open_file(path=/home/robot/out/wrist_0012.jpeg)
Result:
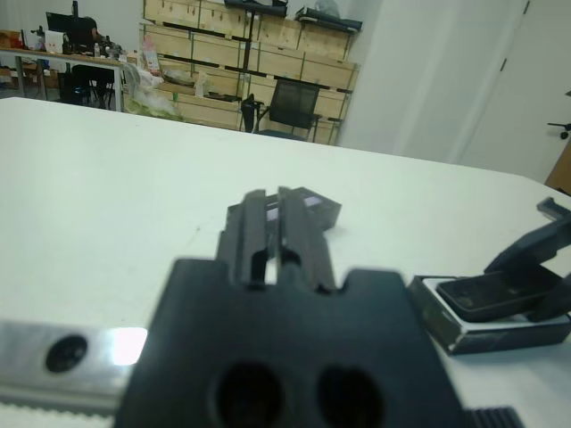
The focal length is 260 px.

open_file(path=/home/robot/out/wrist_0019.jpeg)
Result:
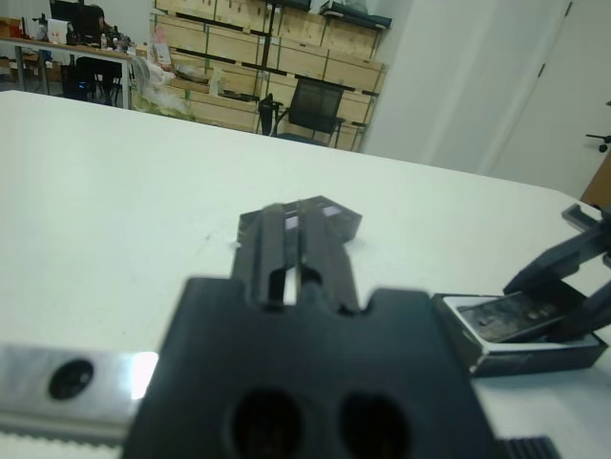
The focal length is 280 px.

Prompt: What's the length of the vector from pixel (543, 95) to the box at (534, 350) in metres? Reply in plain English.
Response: Looks like 2.37 m.

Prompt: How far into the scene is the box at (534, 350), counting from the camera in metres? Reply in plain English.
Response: 0.16 m from the camera.

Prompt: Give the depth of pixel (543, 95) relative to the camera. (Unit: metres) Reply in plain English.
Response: Its depth is about 1.76 m.

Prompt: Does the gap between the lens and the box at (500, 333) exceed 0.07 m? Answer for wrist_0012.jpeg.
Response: Yep.

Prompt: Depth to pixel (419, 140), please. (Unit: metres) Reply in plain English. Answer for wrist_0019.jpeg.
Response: The camera is 2.21 m from pixel (419, 140).

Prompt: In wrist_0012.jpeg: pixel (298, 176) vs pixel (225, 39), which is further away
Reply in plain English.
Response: Pixel (225, 39) is further.

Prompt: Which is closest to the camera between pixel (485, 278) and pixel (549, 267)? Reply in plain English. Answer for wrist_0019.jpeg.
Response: Pixel (549, 267), I think.

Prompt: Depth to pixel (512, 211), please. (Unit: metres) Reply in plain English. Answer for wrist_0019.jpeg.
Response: About 0.48 m.

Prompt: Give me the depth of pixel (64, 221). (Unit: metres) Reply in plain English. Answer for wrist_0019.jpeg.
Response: It's about 0.22 m away.

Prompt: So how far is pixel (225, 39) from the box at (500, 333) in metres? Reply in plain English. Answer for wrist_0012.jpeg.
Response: Around 2.80 m, point to point.

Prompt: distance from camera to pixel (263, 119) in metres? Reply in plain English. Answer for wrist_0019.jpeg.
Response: Approximately 2.15 m.

